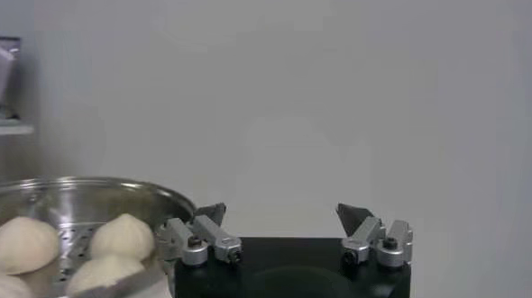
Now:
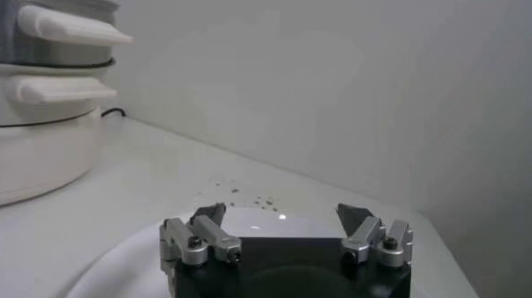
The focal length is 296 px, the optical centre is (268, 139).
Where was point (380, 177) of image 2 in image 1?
out of view
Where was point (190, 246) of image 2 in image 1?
on the gripper
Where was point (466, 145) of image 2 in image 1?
out of view
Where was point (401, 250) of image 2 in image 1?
on the gripper
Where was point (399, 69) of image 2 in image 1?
out of view
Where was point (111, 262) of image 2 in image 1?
out of view
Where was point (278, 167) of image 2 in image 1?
out of view
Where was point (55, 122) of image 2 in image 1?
out of view
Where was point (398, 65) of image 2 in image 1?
out of view
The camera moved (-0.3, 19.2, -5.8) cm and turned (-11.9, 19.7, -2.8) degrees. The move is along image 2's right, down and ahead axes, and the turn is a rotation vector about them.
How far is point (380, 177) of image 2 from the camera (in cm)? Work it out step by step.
Match in image 1: out of view, so can't triangulate
Estimated depth ≈ 55.1 cm
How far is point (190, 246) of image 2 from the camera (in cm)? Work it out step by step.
Match in image 1: it moves with the camera, so can't triangulate
Estimated depth ≈ 14.2 cm
